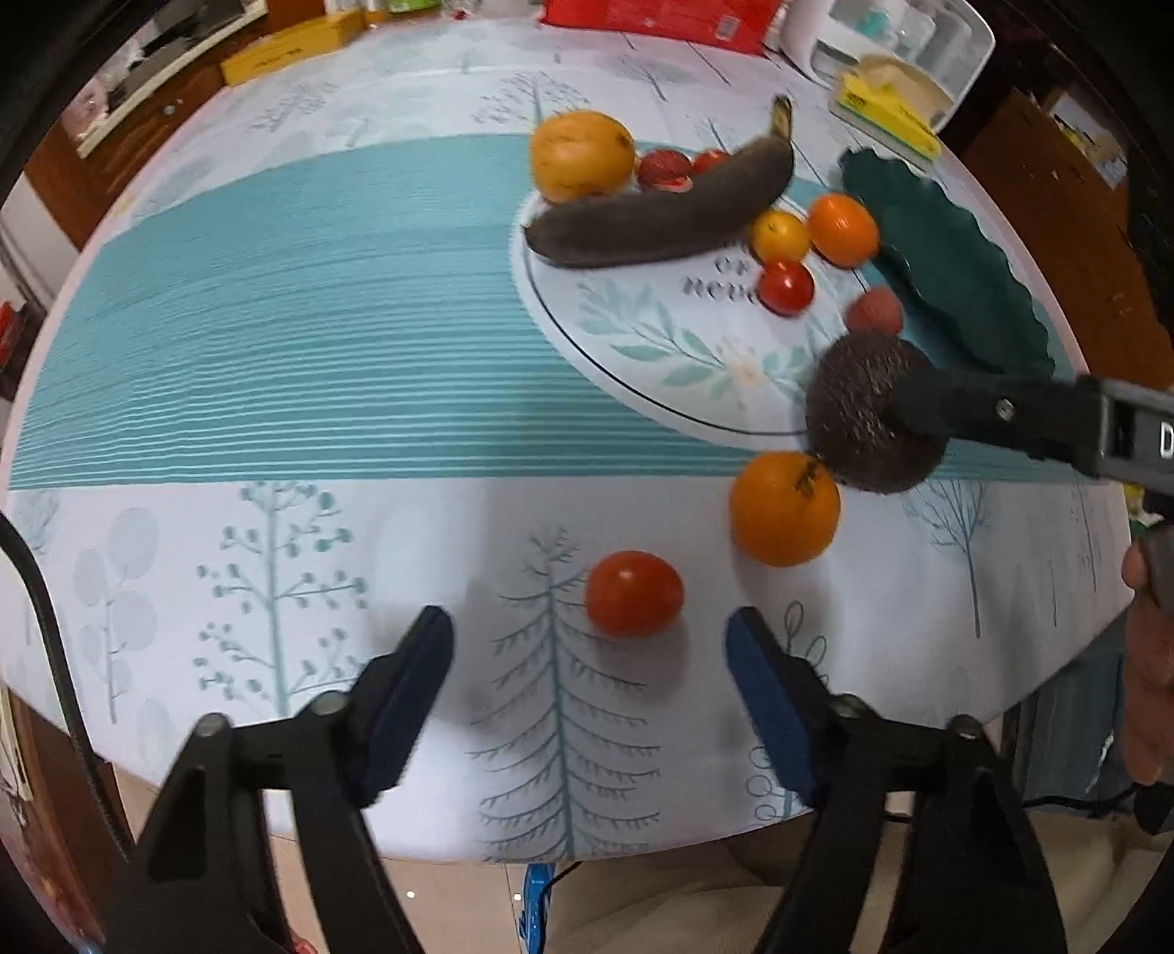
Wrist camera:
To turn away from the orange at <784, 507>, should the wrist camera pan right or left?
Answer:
Left.
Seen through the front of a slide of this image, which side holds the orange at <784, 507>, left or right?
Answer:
Right.
